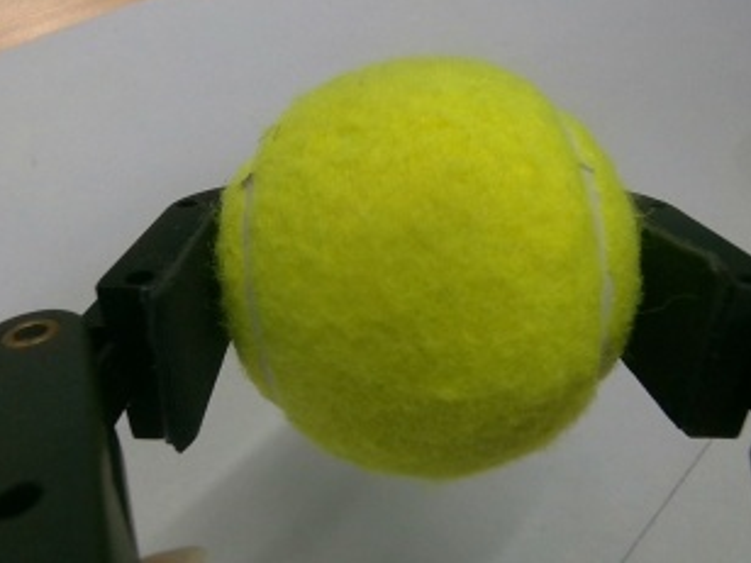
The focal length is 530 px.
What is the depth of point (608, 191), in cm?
8.0
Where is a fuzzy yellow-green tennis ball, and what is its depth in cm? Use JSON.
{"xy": [427, 242], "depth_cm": 7.1}
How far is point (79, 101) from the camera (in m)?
0.21
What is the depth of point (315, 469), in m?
0.15
